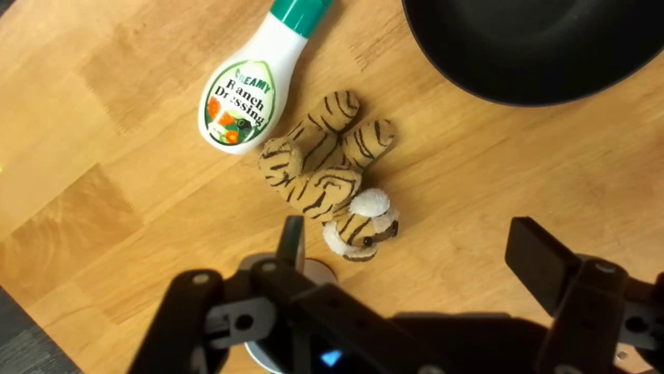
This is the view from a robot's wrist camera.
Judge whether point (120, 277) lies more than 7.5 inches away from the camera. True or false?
true
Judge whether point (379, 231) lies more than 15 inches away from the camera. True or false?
false
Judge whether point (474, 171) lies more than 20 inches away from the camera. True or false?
false
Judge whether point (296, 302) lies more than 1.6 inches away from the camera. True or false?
true
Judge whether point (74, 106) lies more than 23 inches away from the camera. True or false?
false
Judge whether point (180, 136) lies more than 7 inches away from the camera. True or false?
true
